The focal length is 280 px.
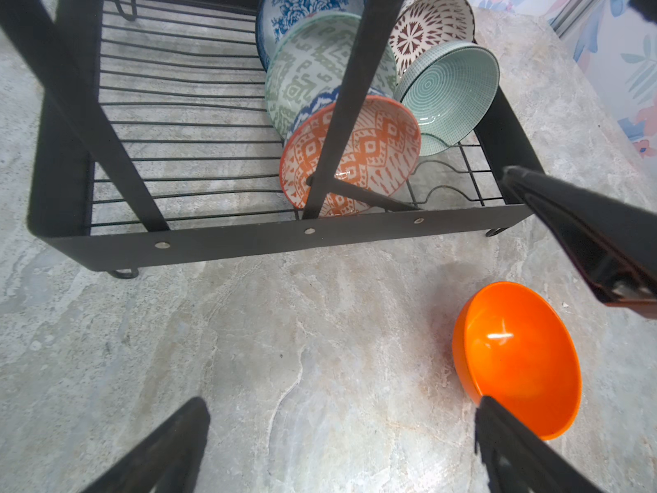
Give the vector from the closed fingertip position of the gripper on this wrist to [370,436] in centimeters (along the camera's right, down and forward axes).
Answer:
(3.0, 8.9, 12.4)

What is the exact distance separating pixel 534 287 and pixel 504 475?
30.6 cm

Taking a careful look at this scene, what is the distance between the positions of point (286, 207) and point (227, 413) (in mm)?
169

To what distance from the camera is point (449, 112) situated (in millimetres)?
326

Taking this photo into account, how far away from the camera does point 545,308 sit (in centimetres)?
23.6

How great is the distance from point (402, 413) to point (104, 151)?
253mm

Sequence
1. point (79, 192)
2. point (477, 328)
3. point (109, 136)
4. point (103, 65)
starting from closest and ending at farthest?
point (109, 136)
point (79, 192)
point (477, 328)
point (103, 65)

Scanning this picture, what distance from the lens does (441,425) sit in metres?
0.232

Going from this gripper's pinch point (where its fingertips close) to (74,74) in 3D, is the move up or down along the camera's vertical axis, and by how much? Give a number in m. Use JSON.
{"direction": "up", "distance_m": 0.102}

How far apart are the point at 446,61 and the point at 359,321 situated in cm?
25.7

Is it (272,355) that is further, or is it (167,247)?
(272,355)

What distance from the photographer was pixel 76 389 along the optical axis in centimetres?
19.0

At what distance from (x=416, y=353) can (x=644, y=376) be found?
0.301 metres

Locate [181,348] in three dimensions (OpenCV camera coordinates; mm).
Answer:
(-109, 71, 212)

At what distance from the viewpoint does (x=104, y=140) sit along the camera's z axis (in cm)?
11.1

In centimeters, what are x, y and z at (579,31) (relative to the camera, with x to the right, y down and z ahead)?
(55.7, -44.5, 59.4)

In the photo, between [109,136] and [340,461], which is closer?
[109,136]

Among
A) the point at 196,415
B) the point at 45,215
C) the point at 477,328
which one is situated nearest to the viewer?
the point at 196,415

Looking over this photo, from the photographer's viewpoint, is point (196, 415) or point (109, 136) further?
point (109, 136)

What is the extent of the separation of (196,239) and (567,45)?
87.8 centimetres

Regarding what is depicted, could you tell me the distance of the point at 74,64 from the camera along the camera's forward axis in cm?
8.7

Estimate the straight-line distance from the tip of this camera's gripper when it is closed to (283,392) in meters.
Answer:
0.139

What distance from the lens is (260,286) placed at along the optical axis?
241 millimetres

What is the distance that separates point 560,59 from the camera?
21.31 inches

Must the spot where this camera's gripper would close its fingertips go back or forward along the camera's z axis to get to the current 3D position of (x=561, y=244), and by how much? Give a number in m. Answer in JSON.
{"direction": "forward", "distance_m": 0.037}

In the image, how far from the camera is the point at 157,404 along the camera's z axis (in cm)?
19.6

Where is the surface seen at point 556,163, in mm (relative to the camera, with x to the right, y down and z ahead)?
(354, -120, 413)
